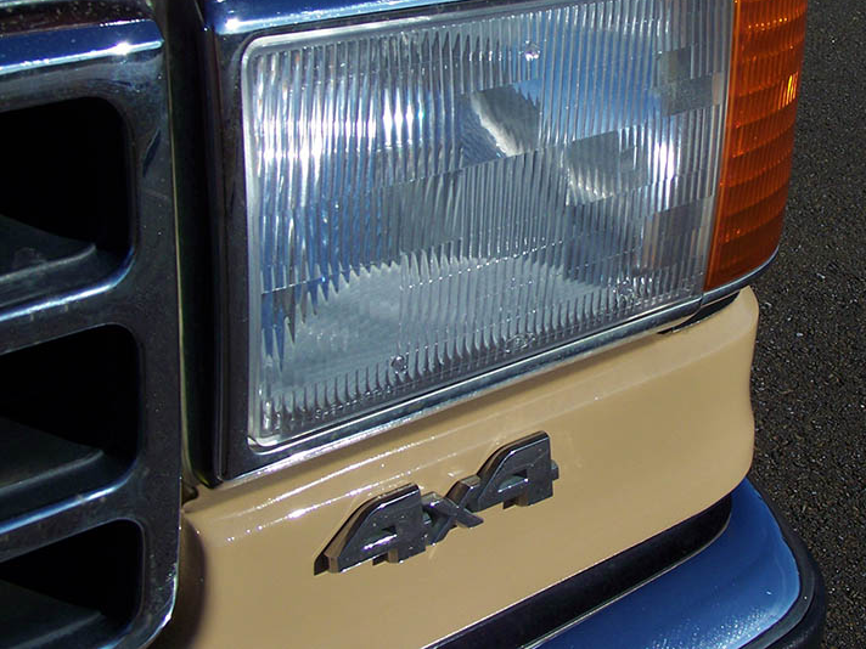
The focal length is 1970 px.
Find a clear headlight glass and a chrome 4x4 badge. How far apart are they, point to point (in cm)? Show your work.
Clear headlight glass: at (474, 191), depth ≈ 89.4 cm
Chrome 4x4 badge: at (442, 513), depth ≈ 93.9 cm
Gap in the image plane ≈ 15.4 cm
Depth gap = 93.9 - 89.4 = 4.5 cm
Total distance = √(gap in the image plane² + depth gap²) = √(15.4² + 4.5²) = 16.0 cm
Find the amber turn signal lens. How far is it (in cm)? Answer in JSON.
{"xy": [759, 118], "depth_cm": 101.6}
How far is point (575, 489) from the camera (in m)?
1.010
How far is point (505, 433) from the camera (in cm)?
96.0
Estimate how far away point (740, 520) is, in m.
1.144
